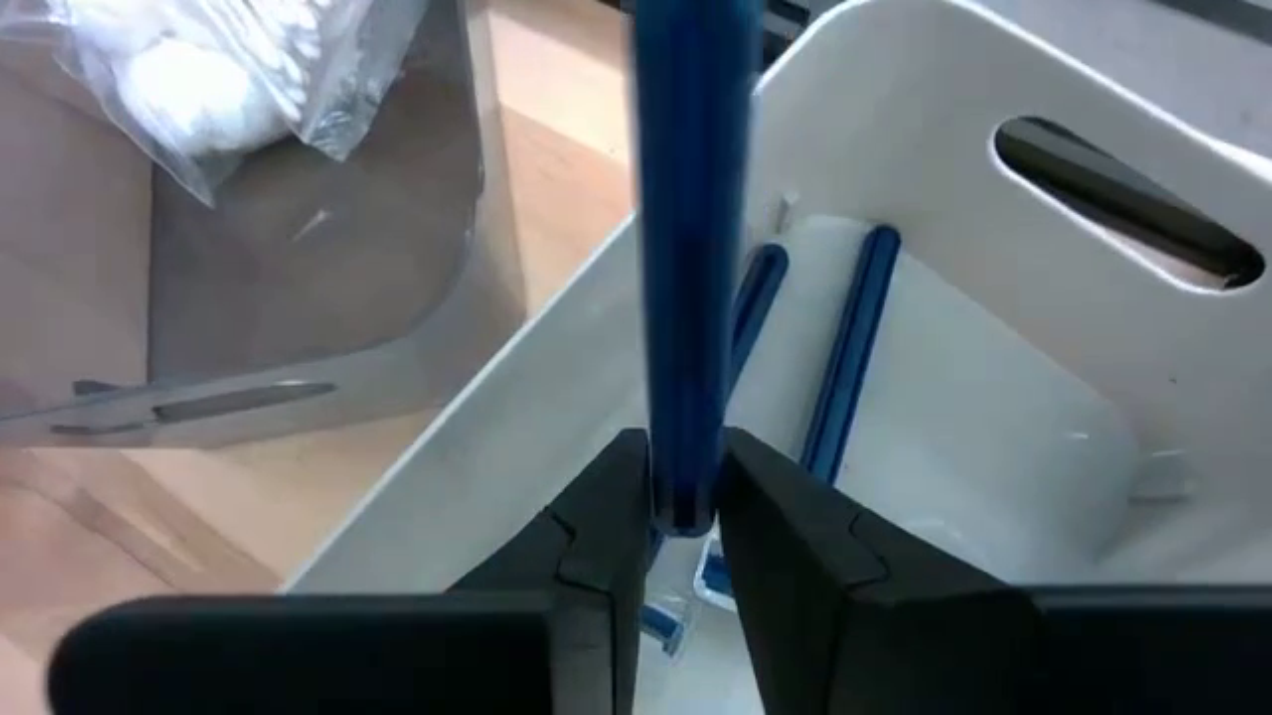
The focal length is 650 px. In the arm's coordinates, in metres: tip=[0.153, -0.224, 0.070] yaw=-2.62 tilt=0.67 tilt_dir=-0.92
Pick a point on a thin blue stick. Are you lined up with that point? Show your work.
Thin blue stick: at (684, 237)
Spot straight below the gripper: (695, 462)
Gap right in the image ≈ 0.000 m
Gap up in the image ≈ 0.015 m
Image right, in the arm's axes = (cos(yaw), sin(yaw)) = (cos(-2.62), sin(-2.62)) = (-0.867, -0.498)
Image up, in the arm's axes = (-sin(yaw), cos(yaw)) = (0.498, -0.867)
Move = gap right * image right + gap up * image up = 0.000 * (-0.867, -0.498) + 0.015 * (0.498, -0.867) = (0.007, -0.013) m
Target = tip + move = (0.153, -0.224) + (0.007, -0.013) = (0.160, -0.237) m
Length of the move = sqrt(0.007^2 + (-0.013)^2) = 0.015 m
Lined up (within 0.02 m)? 0.015 < 0.02, so yes
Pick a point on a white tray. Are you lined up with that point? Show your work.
White tray: at (1113, 457)
Spot straight below the gripper: (695, 462)
Gap right in the image ≈ 0.113 m
Gap up in the image ≈ 0.010 m
Image right, in the arm's axes = (cos(yaw), sin(yaw)) = (cos(-2.62), sin(-2.62)) = (-0.867, -0.498)
Image up, in the arm's axes = (-sin(yaw), cos(yaw)) = (0.498, -0.867)
Move = gap right * image right + gap up * image up = 0.113 * (-0.867, -0.498) + 0.010 * (0.498, -0.867) = (-0.093, -0.065) m
Target = tip + move = (0.153, -0.224) + (-0.093, -0.065) = (0.060, -0.289) m
Length of the move = sqrt((-0.093)^2 + (-0.065)^2) = 0.113 m
Lined up (within 0.02 m)? 0.113 >= 0.02, so no
